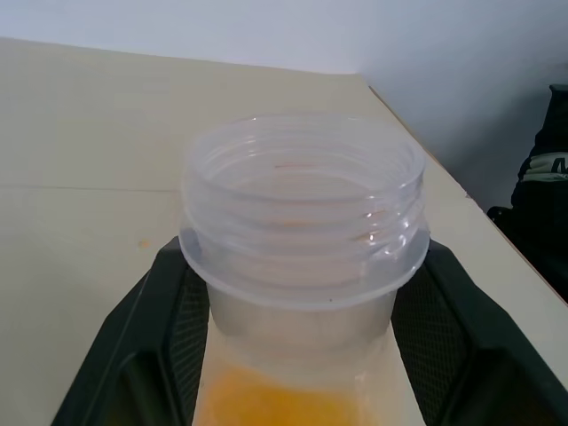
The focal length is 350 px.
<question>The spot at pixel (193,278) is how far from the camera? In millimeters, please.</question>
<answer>That's 69mm.</answer>
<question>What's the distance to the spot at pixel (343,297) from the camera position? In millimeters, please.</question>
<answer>Looks like 64mm.</answer>
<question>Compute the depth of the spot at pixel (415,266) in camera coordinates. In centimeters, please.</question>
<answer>I'd estimate 7.0cm.</answer>
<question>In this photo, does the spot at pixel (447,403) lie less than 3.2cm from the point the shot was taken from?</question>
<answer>no</answer>
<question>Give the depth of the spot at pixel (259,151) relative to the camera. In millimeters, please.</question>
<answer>That's 90mm.</answer>
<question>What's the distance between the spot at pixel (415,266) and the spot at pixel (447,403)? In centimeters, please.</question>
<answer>Straight line: 2.5cm.</answer>
